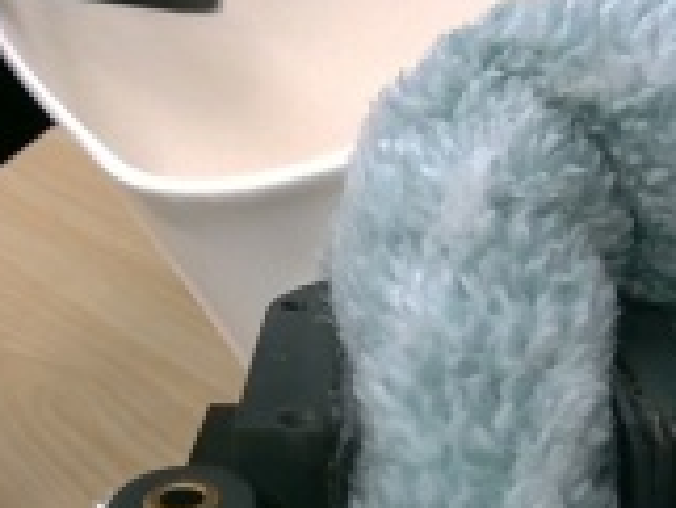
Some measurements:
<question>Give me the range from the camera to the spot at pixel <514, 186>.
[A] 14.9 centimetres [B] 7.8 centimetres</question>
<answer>B</answer>
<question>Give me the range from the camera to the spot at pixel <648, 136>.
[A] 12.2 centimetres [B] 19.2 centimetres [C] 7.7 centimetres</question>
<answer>C</answer>
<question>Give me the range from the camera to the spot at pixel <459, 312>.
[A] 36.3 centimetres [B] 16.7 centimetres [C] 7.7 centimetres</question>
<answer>C</answer>
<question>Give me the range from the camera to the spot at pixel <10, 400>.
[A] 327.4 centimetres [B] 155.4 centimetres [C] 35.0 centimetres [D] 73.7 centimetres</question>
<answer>C</answer>
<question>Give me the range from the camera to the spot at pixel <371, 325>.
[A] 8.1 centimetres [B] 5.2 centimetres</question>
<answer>A</answer>
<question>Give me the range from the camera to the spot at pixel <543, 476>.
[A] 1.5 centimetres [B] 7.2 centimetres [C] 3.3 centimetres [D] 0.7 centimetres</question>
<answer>B</answer>
